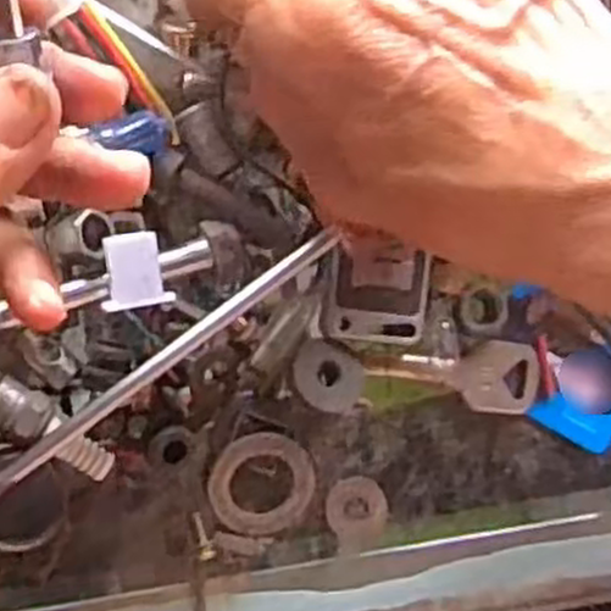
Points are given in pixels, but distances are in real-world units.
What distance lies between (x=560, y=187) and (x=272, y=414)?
12.1cm

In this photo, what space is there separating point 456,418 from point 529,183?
0.12 metres

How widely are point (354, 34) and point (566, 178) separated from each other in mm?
54

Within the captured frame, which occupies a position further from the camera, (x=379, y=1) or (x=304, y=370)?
(x=304, y=370)

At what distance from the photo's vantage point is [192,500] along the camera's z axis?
0.29 m

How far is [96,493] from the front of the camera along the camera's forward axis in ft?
0.93

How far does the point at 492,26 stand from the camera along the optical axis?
0.21m

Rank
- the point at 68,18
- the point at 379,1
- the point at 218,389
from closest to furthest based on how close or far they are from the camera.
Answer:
the point at 379,1, the point at 68,18, the point at 218,389

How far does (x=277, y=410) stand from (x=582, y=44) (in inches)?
5.36

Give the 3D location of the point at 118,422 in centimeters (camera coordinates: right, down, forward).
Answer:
(-5.6, 3.5, 28.3)

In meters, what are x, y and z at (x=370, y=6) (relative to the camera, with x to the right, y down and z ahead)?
(0.013, -0.062, 0.208)

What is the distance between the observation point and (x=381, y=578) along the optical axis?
1.029 feet

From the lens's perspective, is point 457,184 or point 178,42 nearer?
point 457,184

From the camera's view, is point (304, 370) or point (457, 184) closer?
point (457, 184)

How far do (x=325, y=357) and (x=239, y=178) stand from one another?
60mm

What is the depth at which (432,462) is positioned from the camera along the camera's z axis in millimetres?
315

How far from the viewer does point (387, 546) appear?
12.30 inches

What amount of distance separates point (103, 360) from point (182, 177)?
0.193 feet

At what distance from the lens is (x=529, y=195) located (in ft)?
0.70

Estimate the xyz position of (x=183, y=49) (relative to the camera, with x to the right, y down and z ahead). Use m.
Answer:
(-0.037, -0.076, 0.287)

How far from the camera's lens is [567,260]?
0.22 metres

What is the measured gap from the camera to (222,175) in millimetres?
286

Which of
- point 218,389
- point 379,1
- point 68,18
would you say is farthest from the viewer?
point 218,389
